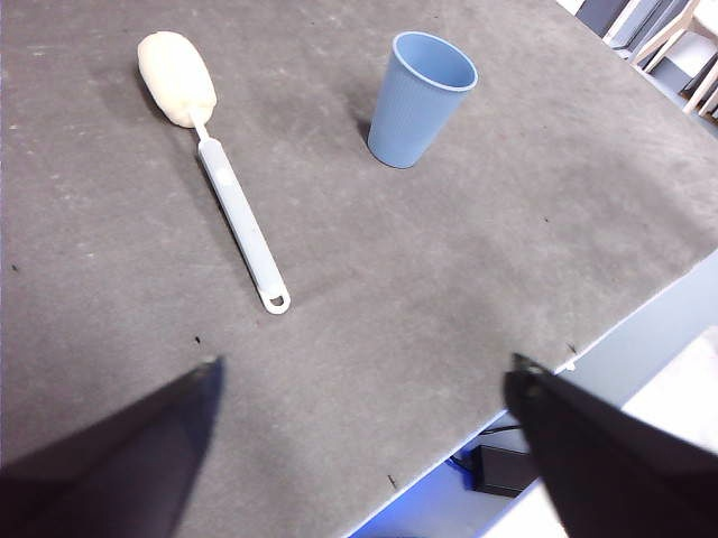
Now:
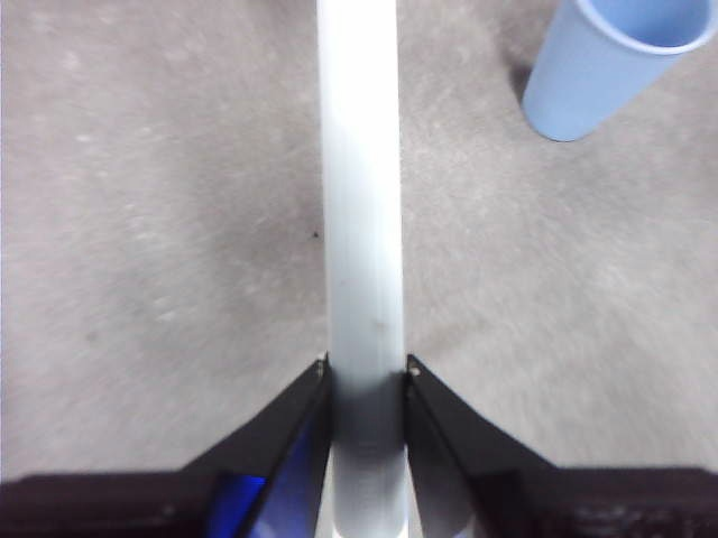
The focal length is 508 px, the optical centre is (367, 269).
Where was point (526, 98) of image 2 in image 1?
[370, 137]
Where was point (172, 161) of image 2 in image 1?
[92, 149]
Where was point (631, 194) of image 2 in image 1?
[446, 202]
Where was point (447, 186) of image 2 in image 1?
[320, 186]
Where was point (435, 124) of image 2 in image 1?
[308, 148]
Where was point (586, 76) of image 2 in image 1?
[409, 108]
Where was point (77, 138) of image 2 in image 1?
[4, 125]
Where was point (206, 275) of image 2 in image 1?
[125, 229]
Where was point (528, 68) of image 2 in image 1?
[369, 123]
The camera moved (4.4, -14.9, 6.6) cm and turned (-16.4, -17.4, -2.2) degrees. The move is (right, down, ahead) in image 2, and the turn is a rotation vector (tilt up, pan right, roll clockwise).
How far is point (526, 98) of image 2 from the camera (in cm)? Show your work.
Match in image 1: (370, 137)
Lens distortion: small
Corrected for the turn = (370, 137) rotated by (16.4, 17.4, 2.2) degrees = (551, -46)
Disparity in y = -46 − 98 = -144 px
Pixels from centre = -46 − 269 = -315 px
Depth = (focal length × move down − pixels from centre × move ahead) / disparity = (508 × (-14.9) − (-315) × 6.6) / (-144) = (-7569.2 − (-2079)) / (-144) = -5490.2 / (-144) = 38.1 cm
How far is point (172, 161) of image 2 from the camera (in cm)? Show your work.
Match in image 1: (92, 149)
Lens distortion: small
Corrected for the turn = (92, 149) rotated by (16.4, 17.4, 2.2) degrees = (257, -5)
Disparity in y = -5 − 161 = -166 px
Pixels from centre = -5 − 269 = -274 px
Depth = (focal length × move down − pixels from centre × move ahead) / disparity = (508 × (-14.9) − (-274) × 6.6) / (-166) = (-7569.2 − (-1808.4)) / (-166) = -5760.8 / (-166) = 34.7 cm
